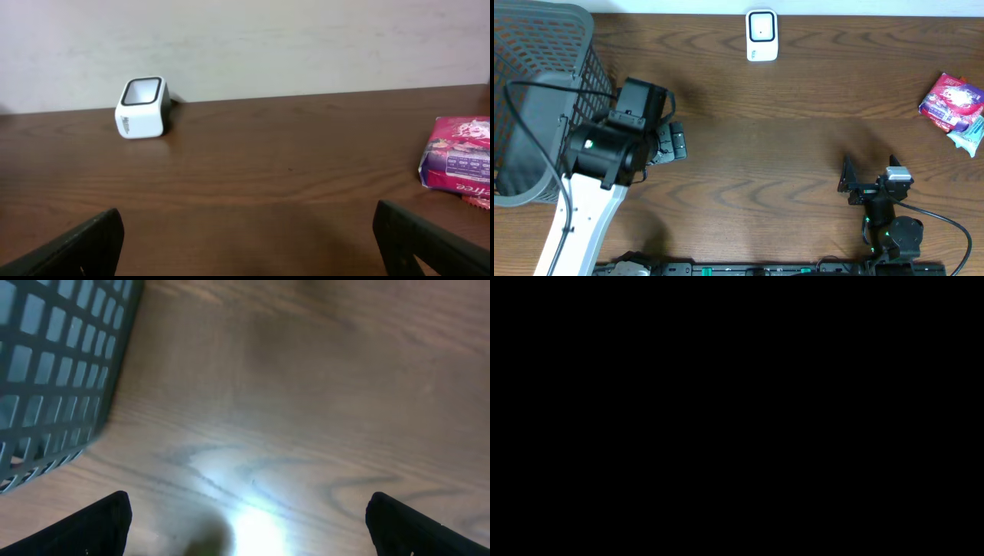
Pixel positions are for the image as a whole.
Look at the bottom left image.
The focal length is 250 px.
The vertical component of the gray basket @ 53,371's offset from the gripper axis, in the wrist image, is 16 mm up.
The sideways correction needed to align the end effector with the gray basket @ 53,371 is 164 mm to the left.
